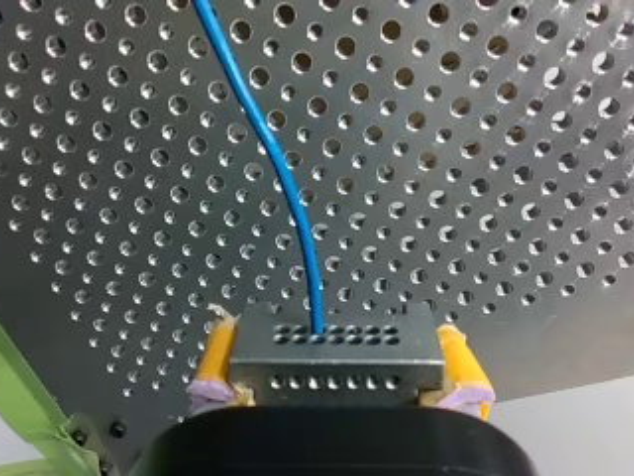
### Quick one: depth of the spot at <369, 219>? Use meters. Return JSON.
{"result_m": 0.294}

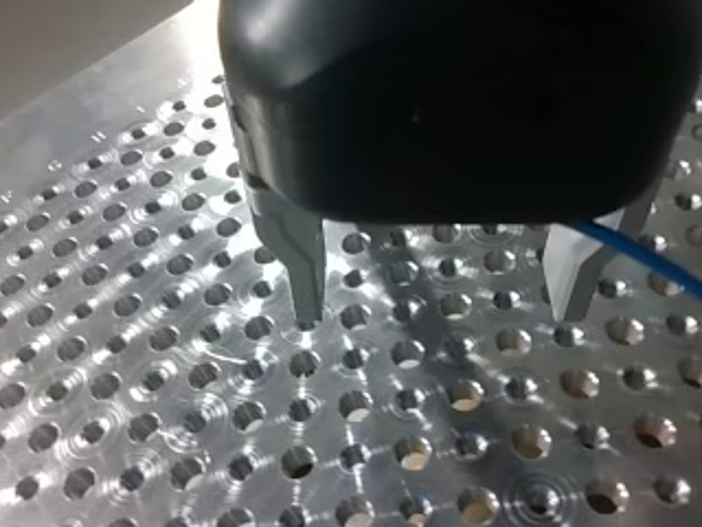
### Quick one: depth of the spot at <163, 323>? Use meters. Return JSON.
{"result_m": 0.202}

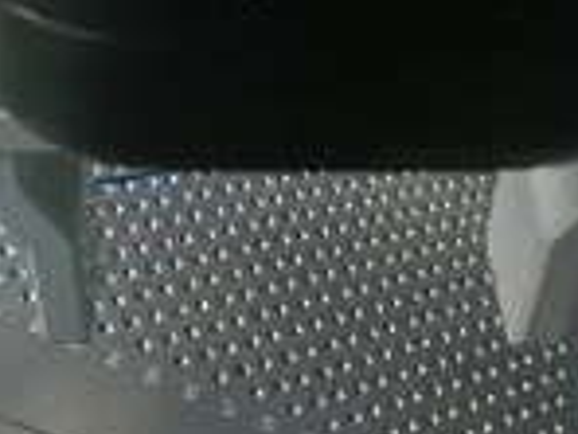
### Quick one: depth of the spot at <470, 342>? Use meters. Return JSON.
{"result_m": 0.653}

